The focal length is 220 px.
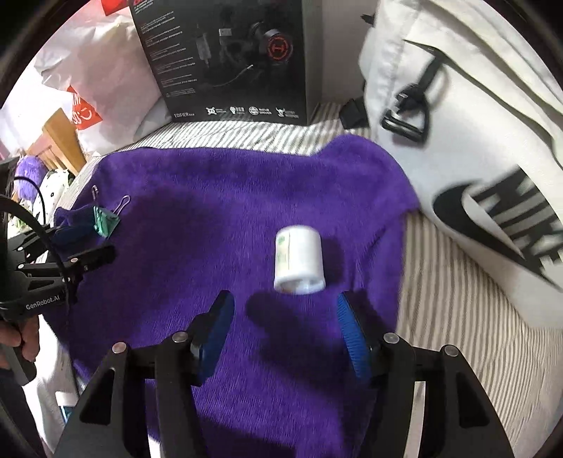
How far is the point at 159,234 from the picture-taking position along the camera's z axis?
0.547ft

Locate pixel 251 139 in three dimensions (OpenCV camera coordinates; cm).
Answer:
(-3.9, -11.3, 22.4)

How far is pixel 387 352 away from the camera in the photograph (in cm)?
6.7

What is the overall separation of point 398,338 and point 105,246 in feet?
0.733

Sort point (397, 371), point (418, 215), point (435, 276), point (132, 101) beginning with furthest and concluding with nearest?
point (132, 101)
point (418, 215)
point (435, 276)
point (397, 371)

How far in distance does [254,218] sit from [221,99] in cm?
17.6

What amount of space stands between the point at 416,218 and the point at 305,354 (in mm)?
139

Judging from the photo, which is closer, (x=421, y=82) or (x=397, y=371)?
(x=397, y=371)

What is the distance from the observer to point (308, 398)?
0.337 ft

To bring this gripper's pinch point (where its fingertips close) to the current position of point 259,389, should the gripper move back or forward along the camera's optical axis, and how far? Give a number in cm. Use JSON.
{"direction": "back", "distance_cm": 2.2}

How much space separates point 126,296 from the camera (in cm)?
14.1

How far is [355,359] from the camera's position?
7.6cm

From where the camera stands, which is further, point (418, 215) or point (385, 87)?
point (418, 215)

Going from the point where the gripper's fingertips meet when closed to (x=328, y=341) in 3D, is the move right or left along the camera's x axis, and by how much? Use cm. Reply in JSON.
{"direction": "right", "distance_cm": 2.4}

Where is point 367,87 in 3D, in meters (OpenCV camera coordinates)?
(0.065, -0.122, 0.133)

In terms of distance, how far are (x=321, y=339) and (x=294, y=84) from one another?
22.9 cm

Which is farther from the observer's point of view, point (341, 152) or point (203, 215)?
point (203, 215)

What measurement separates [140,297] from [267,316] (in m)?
0.105

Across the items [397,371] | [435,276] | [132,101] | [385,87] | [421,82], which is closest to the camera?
[397,371]

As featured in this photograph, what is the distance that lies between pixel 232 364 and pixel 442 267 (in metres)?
0.168

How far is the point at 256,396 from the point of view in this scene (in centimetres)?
10.5

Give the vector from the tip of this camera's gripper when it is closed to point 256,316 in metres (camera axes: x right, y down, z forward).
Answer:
(-0.020, 0.012, 0.001)

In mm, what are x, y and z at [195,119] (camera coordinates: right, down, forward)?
(-131, -172, 257)

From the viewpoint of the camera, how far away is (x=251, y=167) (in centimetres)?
16.1

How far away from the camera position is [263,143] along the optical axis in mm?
220

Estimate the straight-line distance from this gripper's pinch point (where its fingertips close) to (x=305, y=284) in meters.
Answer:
0.016

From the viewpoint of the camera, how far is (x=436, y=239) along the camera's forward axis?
0.150 m
